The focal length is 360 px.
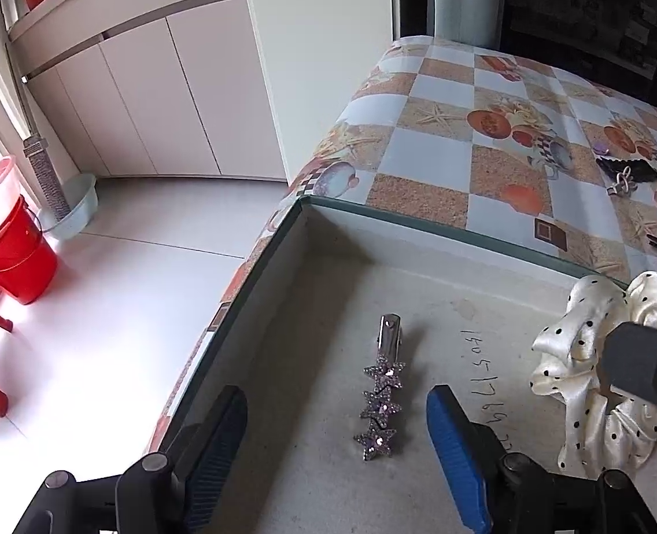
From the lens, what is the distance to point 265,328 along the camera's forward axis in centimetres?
16.5

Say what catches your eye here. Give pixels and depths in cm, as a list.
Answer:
- orange-and-white checked cloth (501, 136): 27.0 cm

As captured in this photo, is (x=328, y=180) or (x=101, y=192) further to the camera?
(x=101, y=192)

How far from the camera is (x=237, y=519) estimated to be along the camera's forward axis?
11.6 centimetres

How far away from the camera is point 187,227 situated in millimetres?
1080

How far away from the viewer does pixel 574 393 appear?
0.11 m

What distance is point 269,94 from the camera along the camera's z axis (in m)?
0.68

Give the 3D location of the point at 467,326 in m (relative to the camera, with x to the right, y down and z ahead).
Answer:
(0.067, 0.028, 0.162)

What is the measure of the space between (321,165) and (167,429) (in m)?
0.21

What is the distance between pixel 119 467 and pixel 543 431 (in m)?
0.90

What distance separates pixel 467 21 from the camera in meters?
0.43

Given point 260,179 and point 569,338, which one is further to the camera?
point 260,179

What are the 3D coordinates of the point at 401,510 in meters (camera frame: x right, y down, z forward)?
(0.028, 0.095, 0.114)

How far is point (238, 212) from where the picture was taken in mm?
1082

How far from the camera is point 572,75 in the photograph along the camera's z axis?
39.5cm

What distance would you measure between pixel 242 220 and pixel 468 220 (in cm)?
92.8

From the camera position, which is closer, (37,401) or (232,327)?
(232,327)

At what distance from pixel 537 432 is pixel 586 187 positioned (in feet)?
0.69
